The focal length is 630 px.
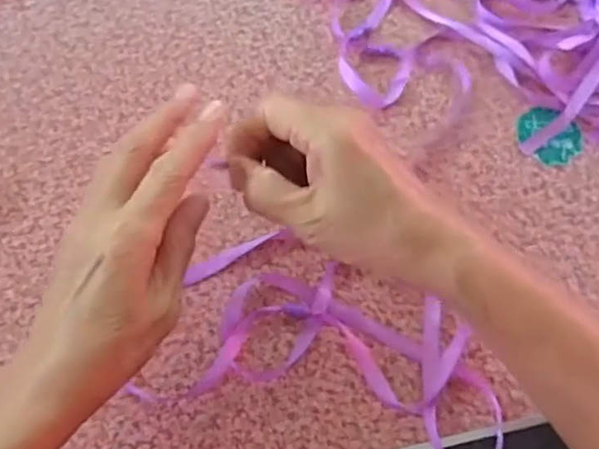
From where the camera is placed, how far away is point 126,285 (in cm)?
29.0

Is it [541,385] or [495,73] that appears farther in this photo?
[495,73]

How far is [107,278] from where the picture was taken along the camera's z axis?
28.6 centimetres

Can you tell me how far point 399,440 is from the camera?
0.385 m

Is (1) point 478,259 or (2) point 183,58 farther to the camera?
(2) point 183,58

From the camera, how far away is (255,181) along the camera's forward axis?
0.324 metres

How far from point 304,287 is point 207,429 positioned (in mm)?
106

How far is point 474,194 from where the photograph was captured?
0.447 meters

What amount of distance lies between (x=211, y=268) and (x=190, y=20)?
0.661ft

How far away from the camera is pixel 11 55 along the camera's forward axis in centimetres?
44.7

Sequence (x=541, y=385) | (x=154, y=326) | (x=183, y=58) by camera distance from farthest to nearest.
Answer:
(x=183, y=58), (x=541, y=385), (x=154, y=326)

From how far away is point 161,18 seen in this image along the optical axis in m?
0.473

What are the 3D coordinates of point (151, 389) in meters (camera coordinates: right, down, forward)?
(-0.091, 0.100, 0.375)

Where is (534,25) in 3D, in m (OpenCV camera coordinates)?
(0.178, -0.154, 0.502)

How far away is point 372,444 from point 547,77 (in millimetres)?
287

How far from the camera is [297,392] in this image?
1.275 ft

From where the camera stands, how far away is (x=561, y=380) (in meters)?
0.341

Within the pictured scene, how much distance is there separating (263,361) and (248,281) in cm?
5.1

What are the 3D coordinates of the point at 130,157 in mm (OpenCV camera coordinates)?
(-87, -34, 310)

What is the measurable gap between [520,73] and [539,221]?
116 mm

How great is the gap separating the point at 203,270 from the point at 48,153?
0.465 feet

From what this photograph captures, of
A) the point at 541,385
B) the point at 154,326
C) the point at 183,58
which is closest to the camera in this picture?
the point at 154,326
